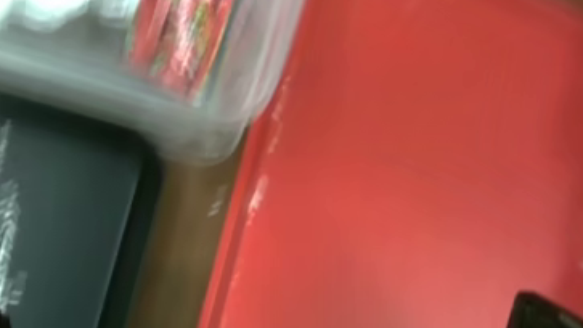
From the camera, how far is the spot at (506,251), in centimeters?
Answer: around 37.8 cm
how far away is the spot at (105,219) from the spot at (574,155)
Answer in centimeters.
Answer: around 34.9 cm
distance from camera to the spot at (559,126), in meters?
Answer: around 0.413 m
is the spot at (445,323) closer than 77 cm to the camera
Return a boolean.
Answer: true
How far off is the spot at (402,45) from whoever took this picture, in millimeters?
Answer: around 367 mm
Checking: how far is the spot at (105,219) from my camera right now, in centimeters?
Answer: around 27.9 cm
